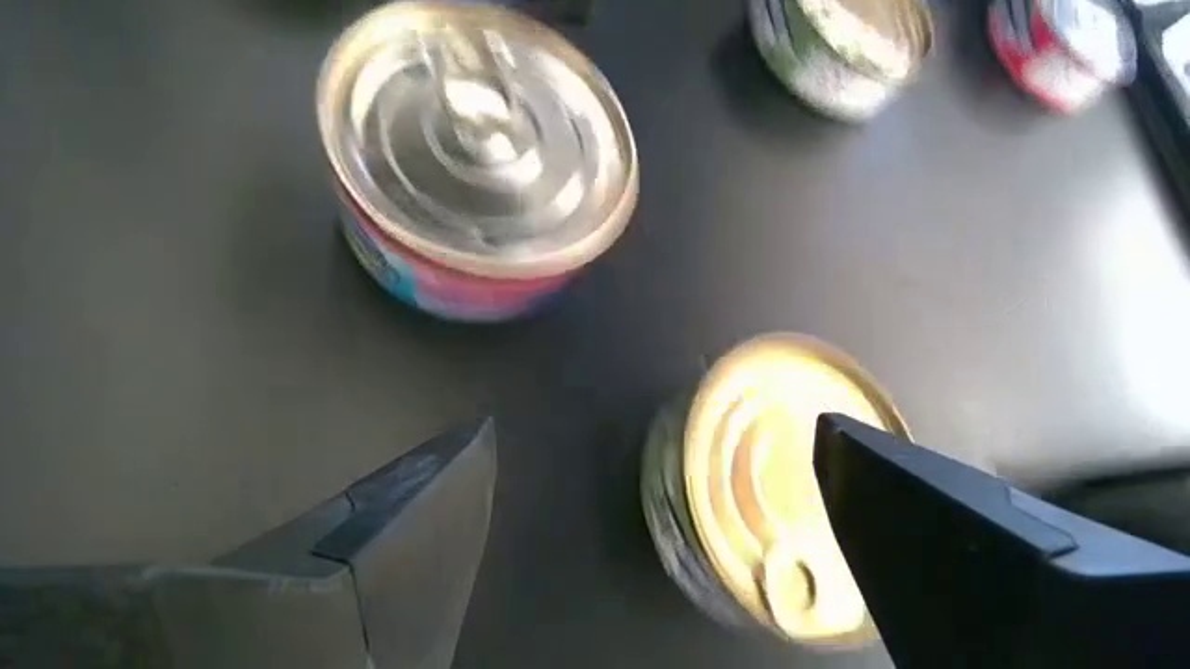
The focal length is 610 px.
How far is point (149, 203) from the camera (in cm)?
16.4
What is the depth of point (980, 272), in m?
0.288
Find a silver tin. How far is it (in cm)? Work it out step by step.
Pixel: (478, 157)
Endpoints: (337, 188), (626, 116)
Size in the image = √((626 − 337)² + (188 − 116)²) = 298 px
Physical size ≈ 8.2 cm
Distance = focal length × physical size / size in the image = 610 × 8.2 / 298 = 16.8 cm
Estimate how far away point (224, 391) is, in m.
0.154
